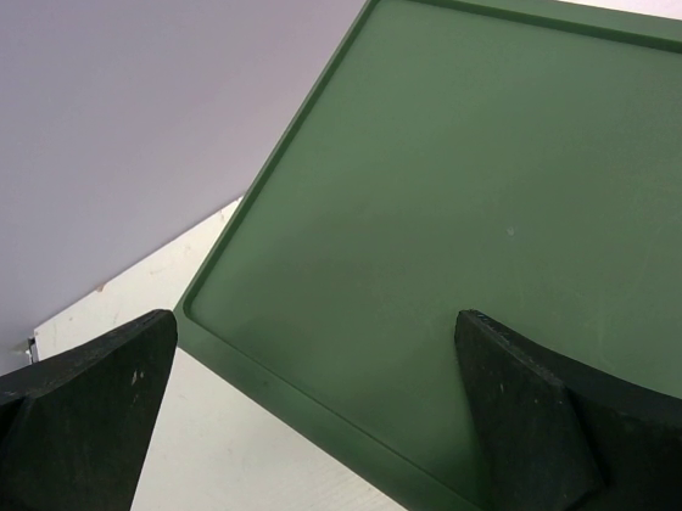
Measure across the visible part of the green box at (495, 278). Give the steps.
Real size ~ 18.6 cm
Opposite edges: (369, 480), (660, 18)
Apparent size = sqrt((660 - 369)**2 + (480 - 18)**2) = 546 px
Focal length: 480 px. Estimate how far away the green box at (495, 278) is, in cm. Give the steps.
Depth = focal length * real size / apparent size = 480 * 18.6 / 546 = 16.4 cm
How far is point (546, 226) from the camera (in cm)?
15.9
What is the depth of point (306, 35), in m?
0.35
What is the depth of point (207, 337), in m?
0.18
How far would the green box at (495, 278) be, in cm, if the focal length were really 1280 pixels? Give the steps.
Depth = focal length * real size / apparent size = 1280 * 18.6 / 546 = 43.6 cm
